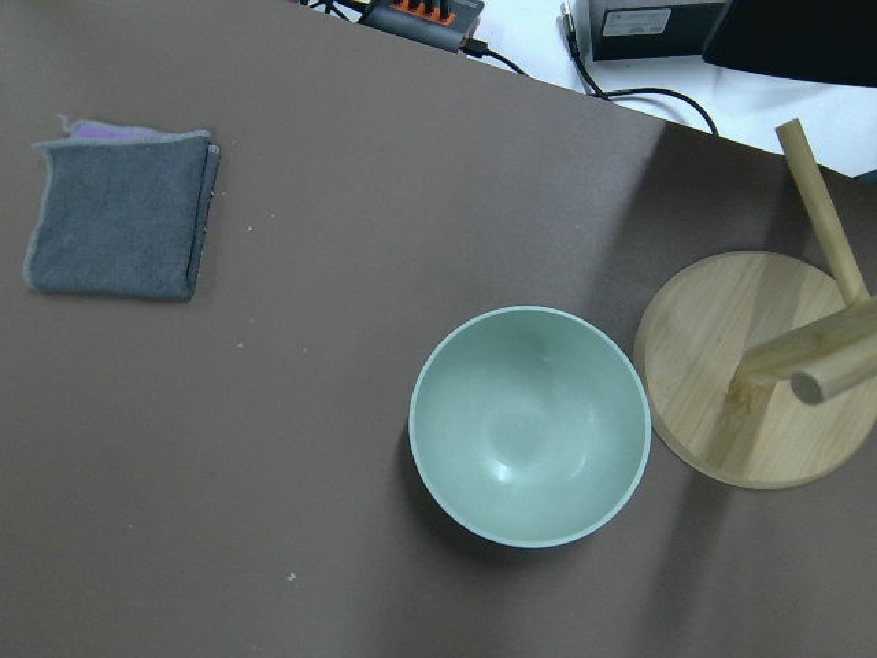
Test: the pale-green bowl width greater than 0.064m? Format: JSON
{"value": true}
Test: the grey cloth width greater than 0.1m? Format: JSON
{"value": true}
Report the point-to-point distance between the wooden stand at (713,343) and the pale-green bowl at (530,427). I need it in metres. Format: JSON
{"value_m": 0.13}
